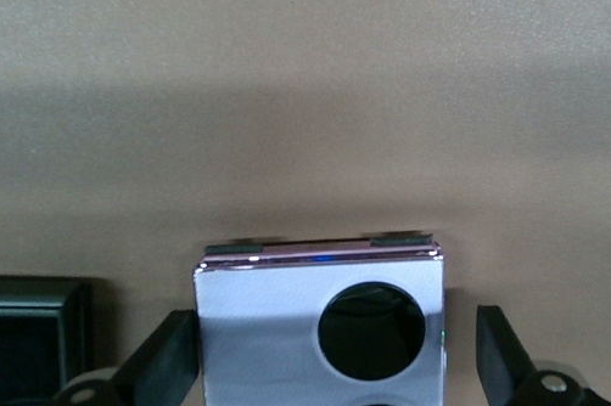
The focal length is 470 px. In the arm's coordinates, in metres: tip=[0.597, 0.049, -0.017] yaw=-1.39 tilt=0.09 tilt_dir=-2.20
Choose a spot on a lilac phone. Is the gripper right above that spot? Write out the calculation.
Lilac phone: at (321, 334)
Going straight down, the gripper lands at: (339, 317)
Error right in the image: about -0.005 m
Error up in the image: about 0.006 m (as if seen from straight overhead; perspective puts the point's pixel below the landing spot)
Image right, in the arm's axes = (cos(yaw), sin(yaw)) = (cos(-1.39), sin(-1.39)) = (0.180, -0.984)
Image up, in the arm's axes = (-sin(yaw), cos(yaw)) = (0.984, 0.180)
Move = error right * image right + error up * image up = -0.005 * (0.180, -0.984) + 0.006 * (0.984, 0.180) = (0.005, 0.006) m
Target = tip + move = (0.597, 0.049) + (0.005, 0.006) = (0.602, 0.055) m
Length of the move = sqrt(0.005^2 + 0.006^2) = 0.008 m
Lined up (within 0.02 m)? 0.008 < 0.02, so yes
